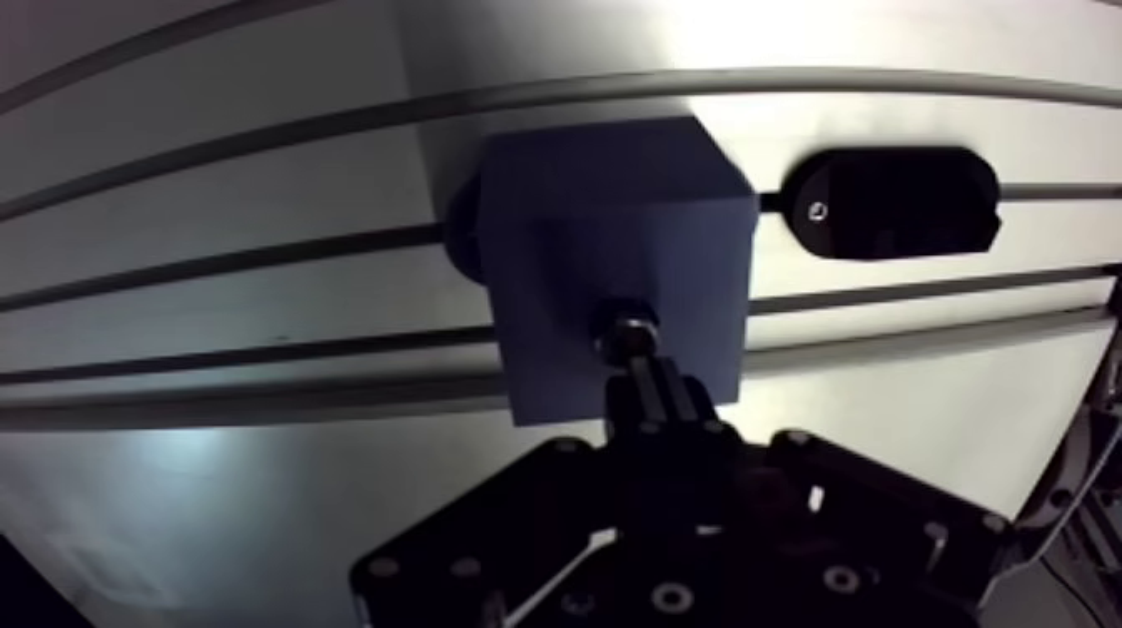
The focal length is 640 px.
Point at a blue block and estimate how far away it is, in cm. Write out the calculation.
Location: (621, 209)
Edge pixels: (487, 282), (749, 255)
Apparent size = sqrt((749 - 487)**2 + (282 - 255)**2) = 263 px
Physical size ~ 7.3 cm
Distance = focal length * physical size / apparent size = 640 * 7.3 / 263 = 17.8 cm
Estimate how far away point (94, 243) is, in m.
0.240
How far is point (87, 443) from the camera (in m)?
0.299
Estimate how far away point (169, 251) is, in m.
0.244
